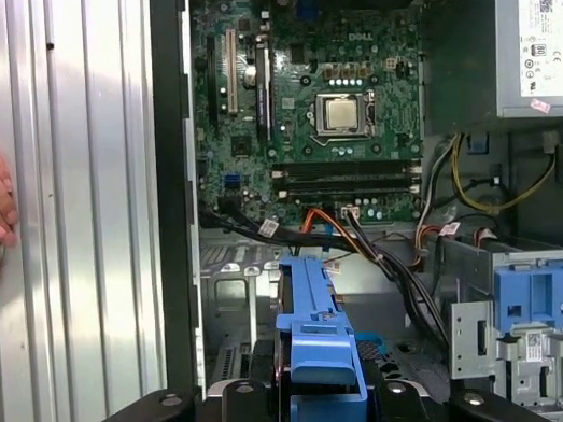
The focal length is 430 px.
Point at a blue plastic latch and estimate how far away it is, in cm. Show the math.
Location: (553, 293)
Edges: (545, 266), (550, 325)
Size in the image = √((550 − 545)² + (325 − 266)²) = 59 px
Physical size ≈ 4.7 cm
Distance = focal length × physical size ÷ size in the image = 430 × 4.7 ÷ 59 = 34.3 cm
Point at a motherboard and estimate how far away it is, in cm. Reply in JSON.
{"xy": [307, 107], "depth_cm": 46.3}
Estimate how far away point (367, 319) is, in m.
0.495
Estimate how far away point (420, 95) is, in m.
0.476
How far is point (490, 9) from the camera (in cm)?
33.3
